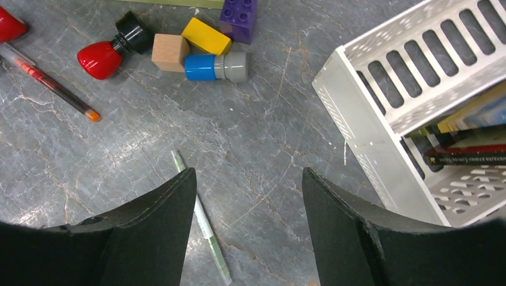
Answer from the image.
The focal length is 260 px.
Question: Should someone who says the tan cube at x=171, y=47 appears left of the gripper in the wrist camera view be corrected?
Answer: No.

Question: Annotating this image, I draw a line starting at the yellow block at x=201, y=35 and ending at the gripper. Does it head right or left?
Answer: Right.

